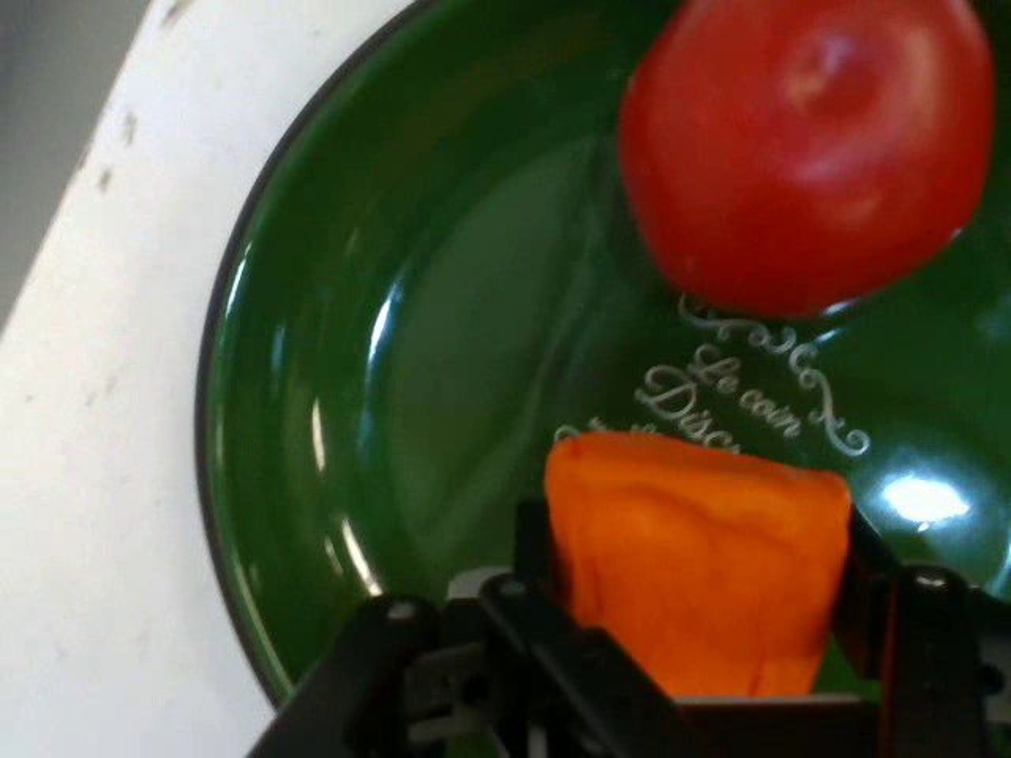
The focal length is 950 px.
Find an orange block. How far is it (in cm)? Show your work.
Pixel: (697, 577)
Opposite edges: (554, 541), (833, 603)
Span in the image = sqrt((833 - 554)^2 + (603 - 541)^2) = 286 px
Real span: about 4.5 cm
Depth = focal length * real span / span in the image = 950 * 4.5 / 286 = 14.9 cm
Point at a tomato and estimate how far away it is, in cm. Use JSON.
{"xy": [808, 142], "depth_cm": 16.8}
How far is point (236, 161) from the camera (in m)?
0.26
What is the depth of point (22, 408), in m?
0.27
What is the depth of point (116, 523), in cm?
26.2
